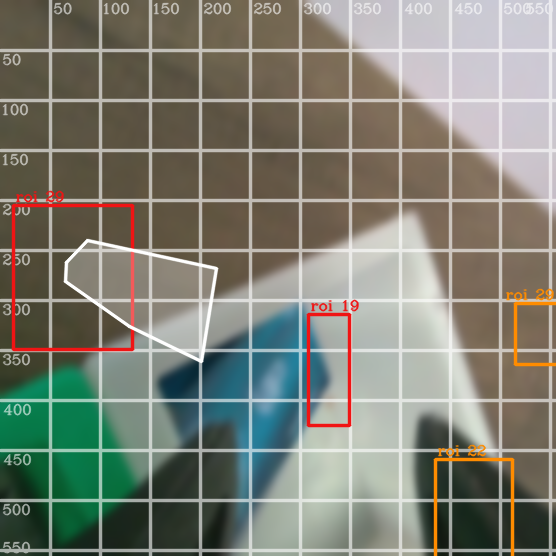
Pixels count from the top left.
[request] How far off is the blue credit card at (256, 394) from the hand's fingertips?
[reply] 8.4 centimetres
